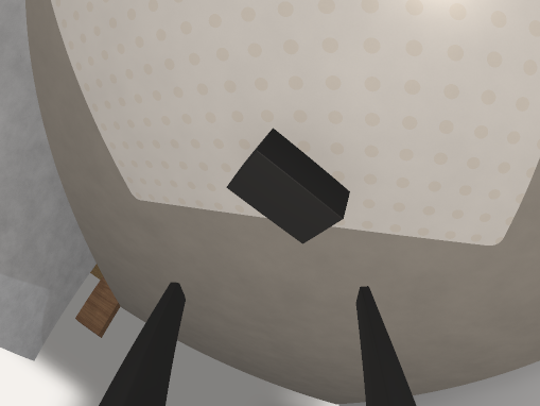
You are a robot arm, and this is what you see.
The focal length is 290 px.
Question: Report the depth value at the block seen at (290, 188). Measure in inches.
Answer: 7.2

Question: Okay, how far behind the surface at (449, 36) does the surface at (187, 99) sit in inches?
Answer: 3.5

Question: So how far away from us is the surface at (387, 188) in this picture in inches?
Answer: 7.4

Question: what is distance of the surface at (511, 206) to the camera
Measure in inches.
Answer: 6.1

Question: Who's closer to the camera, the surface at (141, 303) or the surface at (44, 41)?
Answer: surface at (44, 41)

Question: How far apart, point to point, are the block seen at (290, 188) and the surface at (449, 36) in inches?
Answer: 5.1

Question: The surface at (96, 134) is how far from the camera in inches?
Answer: 10.6

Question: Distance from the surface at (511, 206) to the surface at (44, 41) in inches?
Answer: 17.3

